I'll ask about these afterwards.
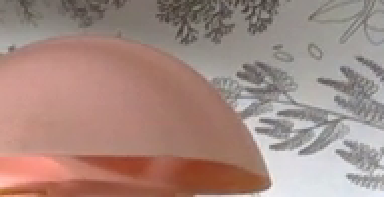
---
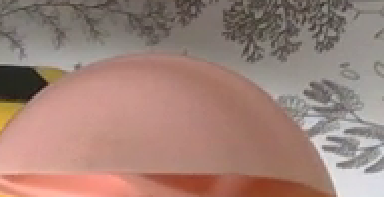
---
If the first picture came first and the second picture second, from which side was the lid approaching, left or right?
left
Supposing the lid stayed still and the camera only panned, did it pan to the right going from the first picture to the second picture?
no
